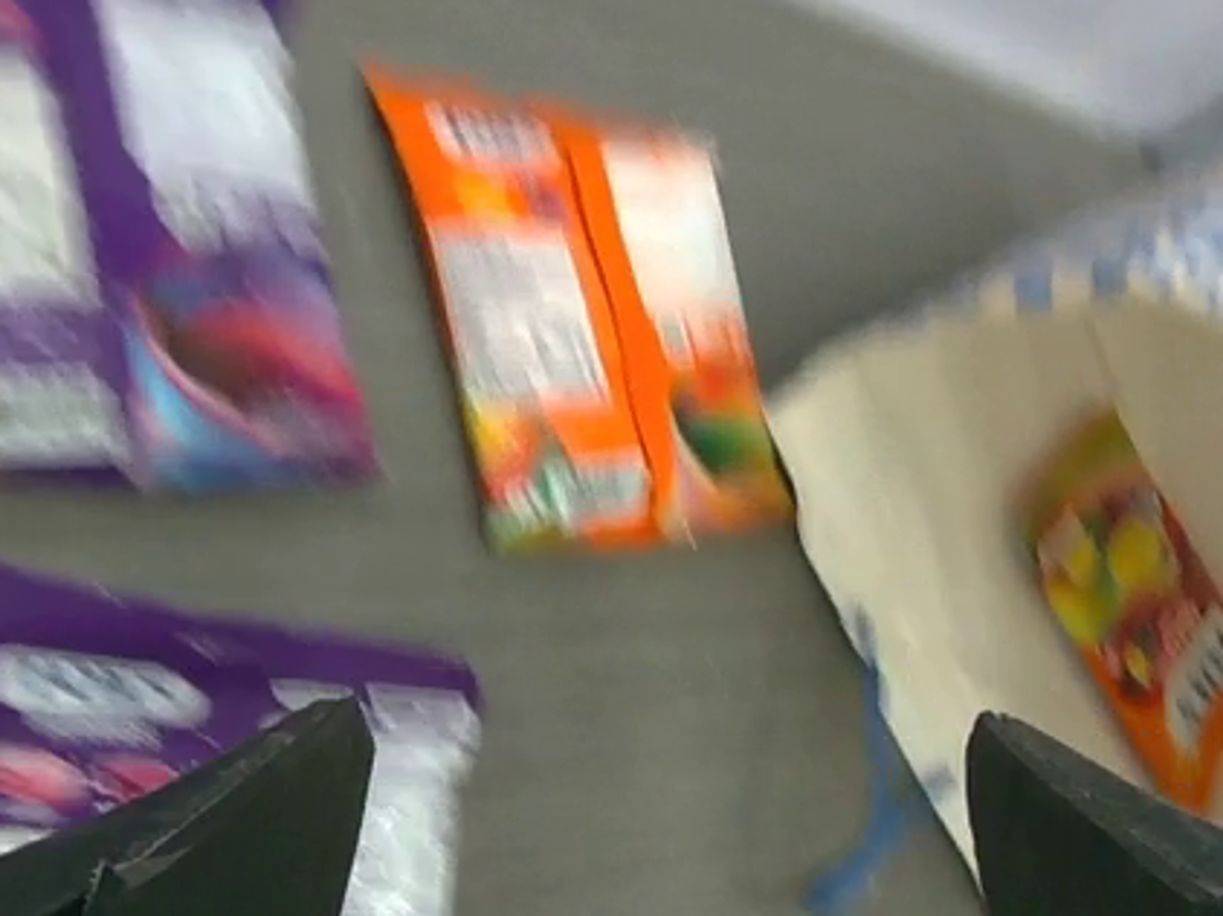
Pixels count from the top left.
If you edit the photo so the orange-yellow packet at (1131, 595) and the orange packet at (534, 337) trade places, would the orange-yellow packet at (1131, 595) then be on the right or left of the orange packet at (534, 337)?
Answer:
left
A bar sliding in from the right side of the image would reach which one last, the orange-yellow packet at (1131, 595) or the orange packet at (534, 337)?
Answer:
the orange packet
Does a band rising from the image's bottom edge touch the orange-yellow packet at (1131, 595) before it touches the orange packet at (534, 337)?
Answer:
yes
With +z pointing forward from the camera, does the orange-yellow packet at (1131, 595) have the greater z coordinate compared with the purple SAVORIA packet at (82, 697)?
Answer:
yes
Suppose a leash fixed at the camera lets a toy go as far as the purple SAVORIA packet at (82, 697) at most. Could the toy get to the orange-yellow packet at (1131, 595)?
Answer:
no
